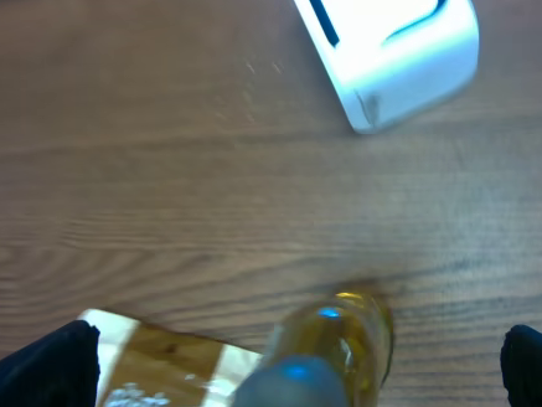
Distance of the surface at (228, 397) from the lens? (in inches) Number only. 10.2
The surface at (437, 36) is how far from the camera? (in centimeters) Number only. 21.4
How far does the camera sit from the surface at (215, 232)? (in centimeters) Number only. 30.4
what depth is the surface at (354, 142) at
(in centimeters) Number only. 28.2
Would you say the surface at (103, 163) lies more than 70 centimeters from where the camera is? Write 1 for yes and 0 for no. 0
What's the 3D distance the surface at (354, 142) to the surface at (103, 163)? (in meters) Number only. 0.212
